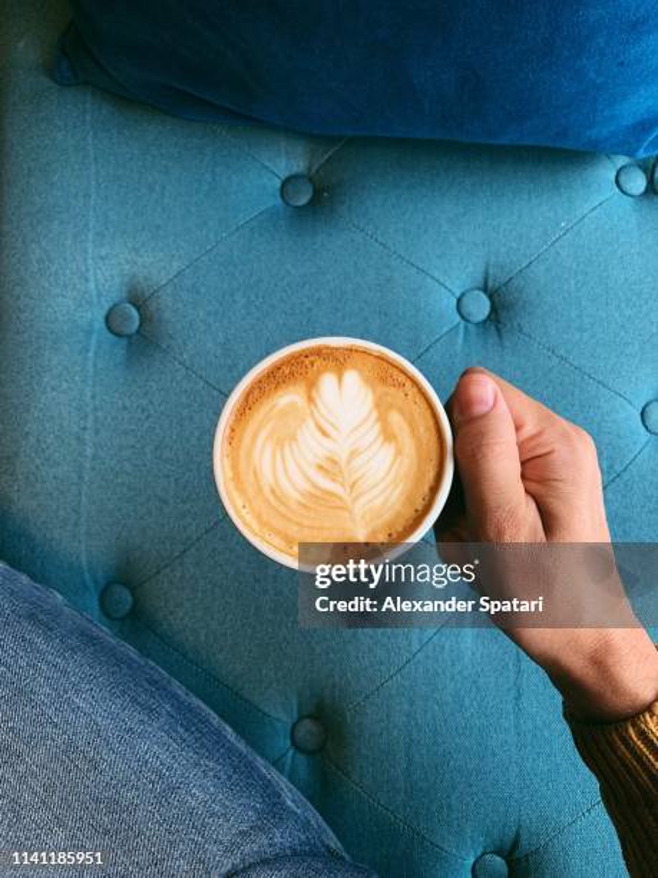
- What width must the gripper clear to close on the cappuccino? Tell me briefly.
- My estimate is 8.6 centimetres.
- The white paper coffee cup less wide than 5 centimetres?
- no
